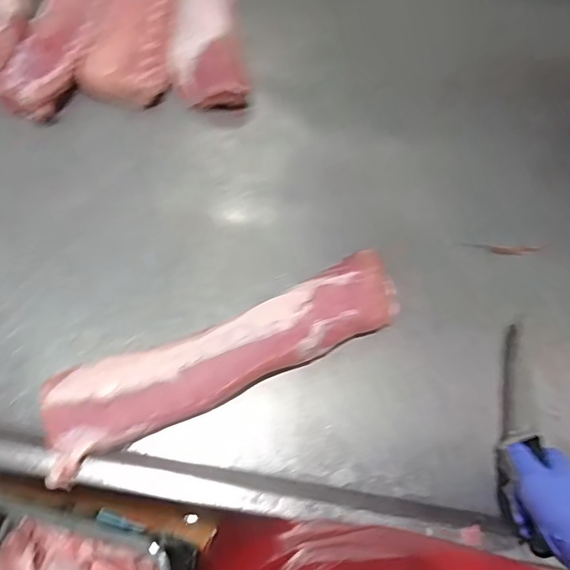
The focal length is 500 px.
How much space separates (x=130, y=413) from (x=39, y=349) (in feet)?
0.594

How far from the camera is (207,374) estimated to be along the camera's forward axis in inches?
25.24

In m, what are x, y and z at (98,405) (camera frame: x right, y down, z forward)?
(-0.234, 0.152, 0.602)

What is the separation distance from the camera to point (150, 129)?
861 millimetres

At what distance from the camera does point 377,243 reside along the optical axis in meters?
0.843

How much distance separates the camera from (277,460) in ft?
2.214

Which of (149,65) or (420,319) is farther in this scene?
(149,65)

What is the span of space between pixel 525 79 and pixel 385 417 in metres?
0.693

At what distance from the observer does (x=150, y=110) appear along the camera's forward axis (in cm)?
87.4

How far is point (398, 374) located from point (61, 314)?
0.494m

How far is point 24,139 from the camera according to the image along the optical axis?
780mm

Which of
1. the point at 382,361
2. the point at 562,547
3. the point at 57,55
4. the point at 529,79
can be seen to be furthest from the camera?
the point at 529,79

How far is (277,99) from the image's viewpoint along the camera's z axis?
38.27 inches

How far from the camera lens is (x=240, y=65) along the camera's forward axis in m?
0.891

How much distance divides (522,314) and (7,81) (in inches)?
35.04

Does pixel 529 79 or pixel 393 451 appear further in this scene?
pixel 529 79

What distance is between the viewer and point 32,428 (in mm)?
604

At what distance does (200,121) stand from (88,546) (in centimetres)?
74.2

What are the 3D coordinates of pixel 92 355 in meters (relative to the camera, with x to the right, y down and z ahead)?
(-0.269, 0.099, 0.674)

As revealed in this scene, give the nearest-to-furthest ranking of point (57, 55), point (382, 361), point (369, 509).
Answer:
point (369, 509)
point (382, 361)
point (57, 55)

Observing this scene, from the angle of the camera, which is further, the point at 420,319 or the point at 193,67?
the point at 193,67

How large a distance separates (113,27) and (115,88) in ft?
0.434

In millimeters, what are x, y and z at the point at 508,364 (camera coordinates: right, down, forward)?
(313, 116, 748)
